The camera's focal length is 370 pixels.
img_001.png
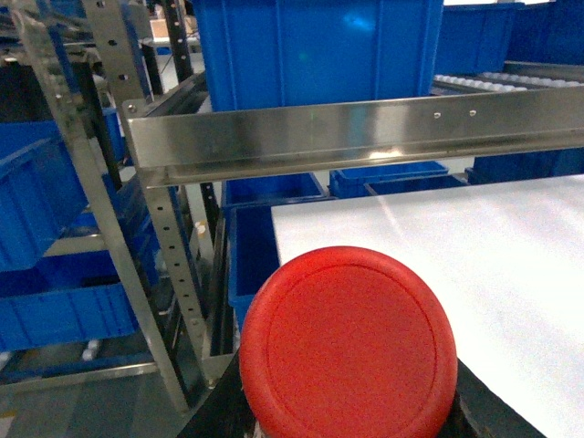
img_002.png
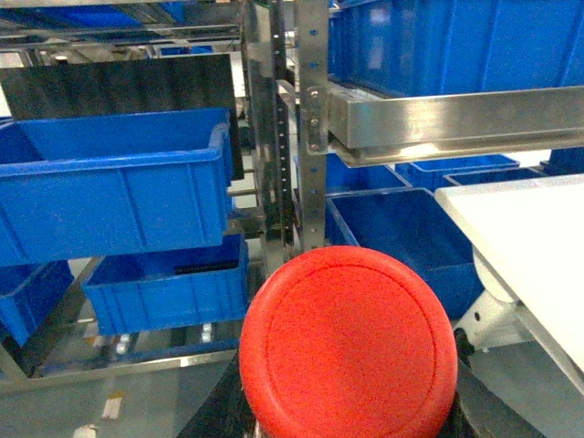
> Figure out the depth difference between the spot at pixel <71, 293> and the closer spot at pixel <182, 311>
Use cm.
16.8 cm, approximately.
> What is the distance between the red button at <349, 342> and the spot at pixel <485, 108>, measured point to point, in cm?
It comes to 59.8 cm.
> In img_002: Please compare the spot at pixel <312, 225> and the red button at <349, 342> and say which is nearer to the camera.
The red button at <349, 342>, it seems.
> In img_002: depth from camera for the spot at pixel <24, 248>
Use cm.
I'd say 57.8 cm.
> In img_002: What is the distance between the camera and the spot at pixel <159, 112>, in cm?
It's about 82.5 cm away.
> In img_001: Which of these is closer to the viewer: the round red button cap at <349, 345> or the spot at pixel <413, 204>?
The round red button cap at <349, 345> is closest.
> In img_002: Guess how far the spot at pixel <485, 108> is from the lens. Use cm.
55.8 cm.
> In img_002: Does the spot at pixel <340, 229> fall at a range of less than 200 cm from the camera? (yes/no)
Yes.
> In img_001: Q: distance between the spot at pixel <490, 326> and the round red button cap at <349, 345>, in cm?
approx 42.0 cm
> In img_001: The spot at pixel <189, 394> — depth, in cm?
Roughly 111.2 cm.
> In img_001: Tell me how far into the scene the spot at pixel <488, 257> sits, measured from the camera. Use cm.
I'd estimate 51.6 cm.
